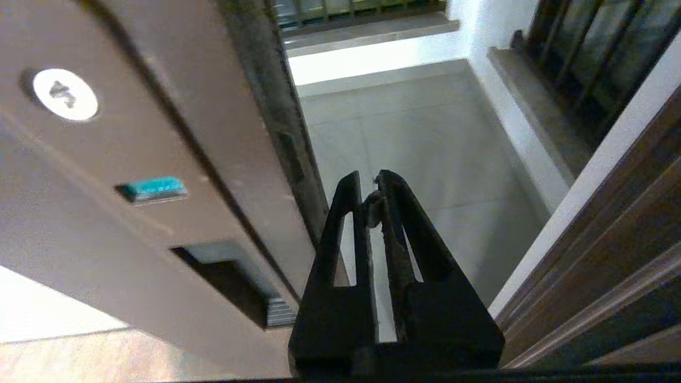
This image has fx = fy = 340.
What depth does the camera see the spot at (30, 343) at? -> 118.5 cm
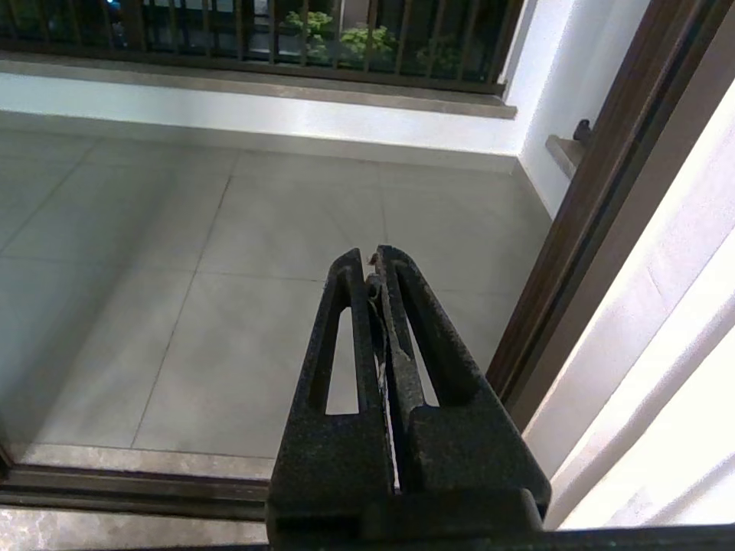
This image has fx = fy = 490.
What depth does the camera see the spot at (56, 514) at? -> 94.1 cm
